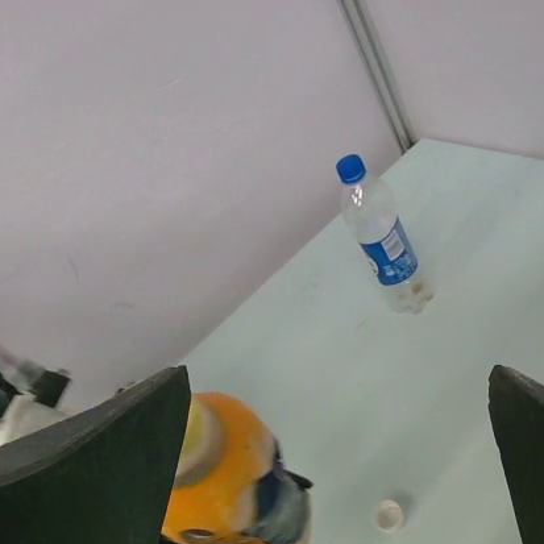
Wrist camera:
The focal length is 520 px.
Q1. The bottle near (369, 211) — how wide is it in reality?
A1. Roughly 54 mm.

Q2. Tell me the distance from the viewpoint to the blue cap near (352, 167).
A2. Roughly 565 mm.

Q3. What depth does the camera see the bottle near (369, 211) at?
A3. Roughly 595 mm.

